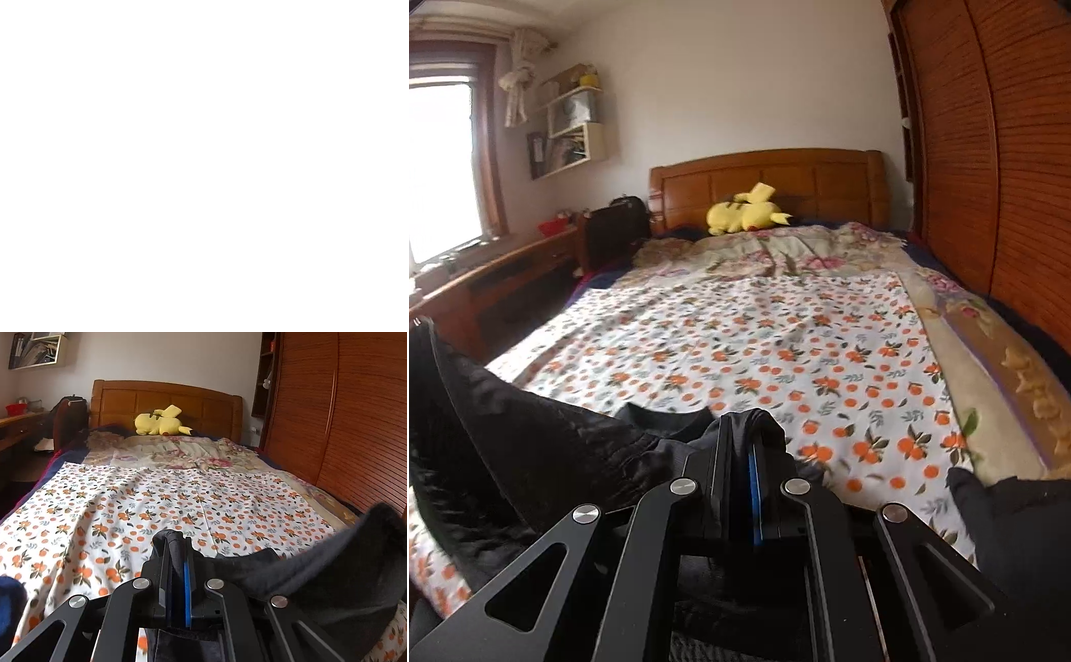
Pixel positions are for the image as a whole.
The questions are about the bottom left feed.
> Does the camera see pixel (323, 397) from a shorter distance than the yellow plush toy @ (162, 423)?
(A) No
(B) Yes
(B)
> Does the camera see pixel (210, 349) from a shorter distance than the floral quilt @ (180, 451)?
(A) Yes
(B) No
(B)
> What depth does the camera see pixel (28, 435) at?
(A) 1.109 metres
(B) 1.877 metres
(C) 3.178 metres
(A)
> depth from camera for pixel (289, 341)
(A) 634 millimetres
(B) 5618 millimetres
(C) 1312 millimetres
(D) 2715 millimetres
(C)
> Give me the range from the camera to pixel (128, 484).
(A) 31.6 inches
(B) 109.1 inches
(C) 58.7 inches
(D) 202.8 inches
(A)
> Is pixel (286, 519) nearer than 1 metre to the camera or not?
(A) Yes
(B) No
(A)
